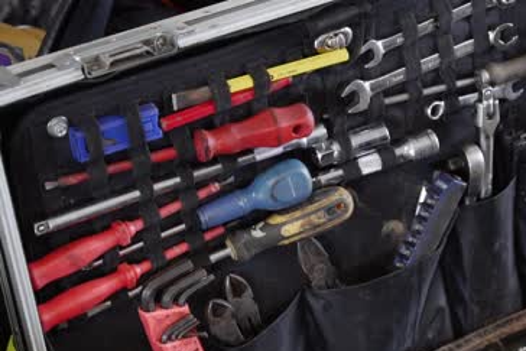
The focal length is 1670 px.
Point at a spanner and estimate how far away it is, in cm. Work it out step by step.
Position in the image: (401, 74)
Edge pixels: (343, 97), (509, 28)
Apparent size = √((509 − 343)² + (97 − 28)²) = 180 px
Actual size ≈ 16.1 cm
Depth = focal length × actual size / apparent size = 1670 × 16.1 / 180 = 149.4 cm
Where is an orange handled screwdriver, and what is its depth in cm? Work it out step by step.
Position in the image: (97, 244)
Edge pixels: (31, 278), (220, 184)
Apparent size = √((220 − 31)² + (278 − 184)²) = 211 px
Actual size ≈ 17.5 cm
Depth = focal length × actual size / apparent size = 1670 × 17.5 / 211 = 138.5 cm
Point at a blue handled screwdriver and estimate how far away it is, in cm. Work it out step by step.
Position in the image: (260, 194)
Edge pixels: (200, 220), (309, 174)
Apparent size = √((309 − 200)² + (220 − 174)²) = 118 px
Actual size ≈ 10.4 cm
Depth = focal length × actual size / apparent size = 1670 × 10.4 / 118 = 147.2 cm
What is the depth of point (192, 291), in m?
1.447
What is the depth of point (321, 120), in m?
1.489
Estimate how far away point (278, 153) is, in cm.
146.2
